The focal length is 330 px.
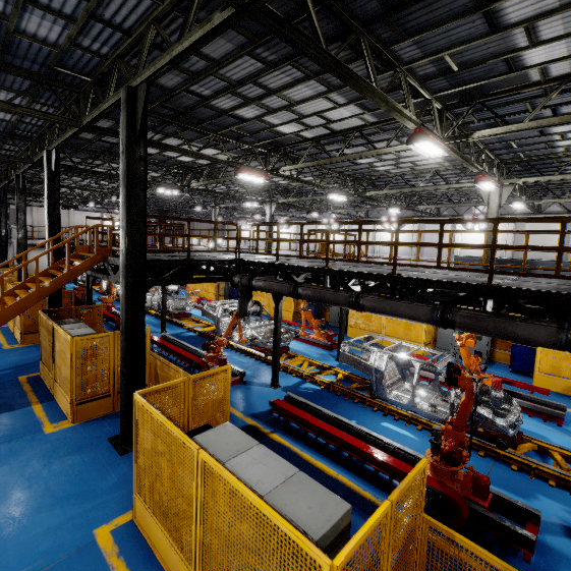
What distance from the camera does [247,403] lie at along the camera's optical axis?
996cm

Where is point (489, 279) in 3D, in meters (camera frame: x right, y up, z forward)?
(4.05, 0.14, 6.62)

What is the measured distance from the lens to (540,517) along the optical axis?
5981mm

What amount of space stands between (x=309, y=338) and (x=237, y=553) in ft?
40.1

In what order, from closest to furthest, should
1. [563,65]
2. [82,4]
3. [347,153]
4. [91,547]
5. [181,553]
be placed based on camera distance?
1. [181,553]
2. [91,547]
3. [82,4]
4. [563,65]
5. [347,153]

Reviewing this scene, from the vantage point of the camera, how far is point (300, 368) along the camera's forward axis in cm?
1222

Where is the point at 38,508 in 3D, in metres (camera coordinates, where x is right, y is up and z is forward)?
(-4.38, -3.92, 5.82)

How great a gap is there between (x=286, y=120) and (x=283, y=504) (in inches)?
444

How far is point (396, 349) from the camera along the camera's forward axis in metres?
11.1

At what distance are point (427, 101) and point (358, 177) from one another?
37.1 ft

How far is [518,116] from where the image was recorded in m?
10.3

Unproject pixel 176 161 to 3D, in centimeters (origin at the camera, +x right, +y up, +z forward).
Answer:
(-602, 688, 1750)

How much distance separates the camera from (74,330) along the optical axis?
8.93m

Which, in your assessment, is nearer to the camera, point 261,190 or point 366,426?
point 366,426

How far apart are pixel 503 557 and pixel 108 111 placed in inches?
478

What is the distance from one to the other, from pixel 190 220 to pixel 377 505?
29.2ft

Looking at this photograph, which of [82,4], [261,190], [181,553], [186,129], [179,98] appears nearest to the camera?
[181,553]

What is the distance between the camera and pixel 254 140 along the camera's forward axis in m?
13.7

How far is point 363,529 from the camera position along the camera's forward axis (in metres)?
3.12

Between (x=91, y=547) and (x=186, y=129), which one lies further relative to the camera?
(x=186, y=129)

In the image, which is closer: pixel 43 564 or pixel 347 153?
pixel 43 564

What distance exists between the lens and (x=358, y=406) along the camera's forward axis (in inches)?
400

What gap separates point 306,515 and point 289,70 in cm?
898
